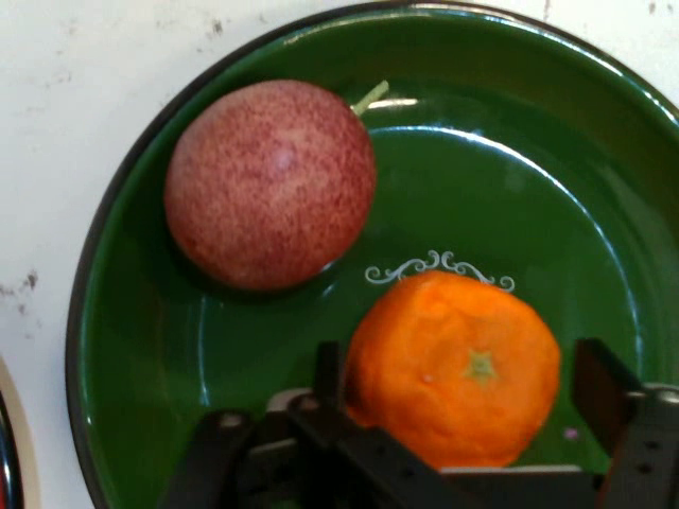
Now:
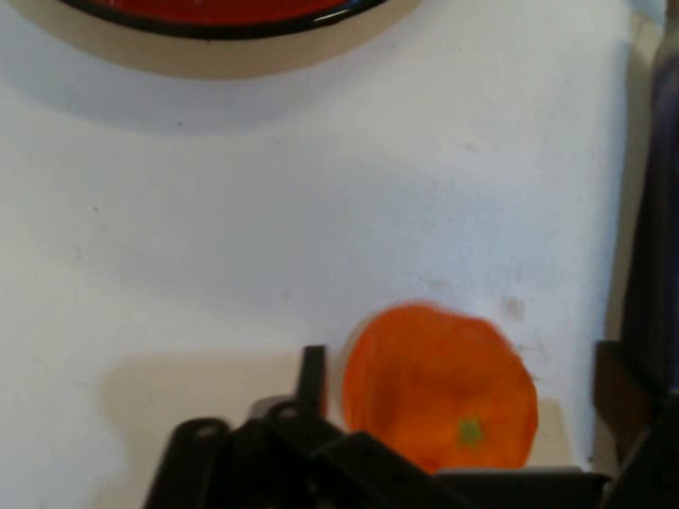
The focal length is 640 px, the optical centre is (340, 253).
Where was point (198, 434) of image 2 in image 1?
on the gripper
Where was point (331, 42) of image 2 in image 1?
out of view
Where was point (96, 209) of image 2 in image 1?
out of view
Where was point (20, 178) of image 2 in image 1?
out of view
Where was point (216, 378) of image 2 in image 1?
out of view
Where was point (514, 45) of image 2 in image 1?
out of view
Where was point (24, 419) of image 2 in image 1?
out of view
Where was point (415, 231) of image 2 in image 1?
out of view
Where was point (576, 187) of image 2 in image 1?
out of view
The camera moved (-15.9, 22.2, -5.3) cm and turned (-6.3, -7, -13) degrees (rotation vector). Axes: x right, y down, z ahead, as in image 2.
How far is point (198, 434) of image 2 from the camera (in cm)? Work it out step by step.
In image 1: it moves with the camera, so can't triangulate
Estimated depth ≈ 12.3 cm
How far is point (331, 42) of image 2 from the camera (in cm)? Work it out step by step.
In image 1: out of view, so can't triangulate
Estimated depth ≈ 26.2 cm
